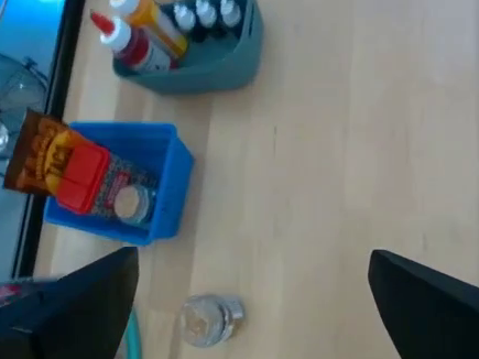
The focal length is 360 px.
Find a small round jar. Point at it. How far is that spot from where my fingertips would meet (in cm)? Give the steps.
Where the fingertips would meet: at (252, 263), depth: about 11.0 cm
Small round jar: at (210, 319), depth: about 28.2 cm
Forward = object depth - fingertip depth = 28.2 - 11.0 = 17.2 cm
Right of the fingertips: about -1.7 cm
Down from the fingertips: about 7.5 cm
Straight-line distance = sqrt(forward^2 + right^2 + down^2) = sqrt(17.2^2 + (-1.7)^2 + 7.5^2) = 18.8 cm
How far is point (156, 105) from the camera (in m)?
0.42
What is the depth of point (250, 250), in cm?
33.1
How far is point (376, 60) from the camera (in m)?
0.31
